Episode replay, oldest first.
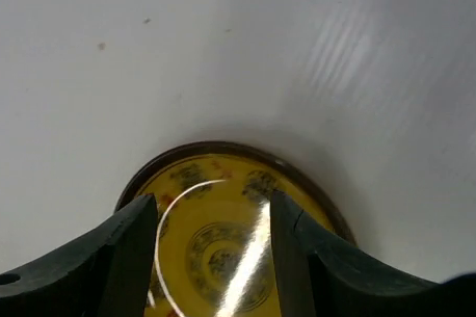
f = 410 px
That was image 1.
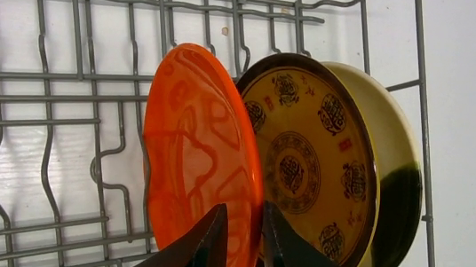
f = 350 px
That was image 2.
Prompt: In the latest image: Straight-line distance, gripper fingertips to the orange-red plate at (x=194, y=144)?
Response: It's 5 cm.

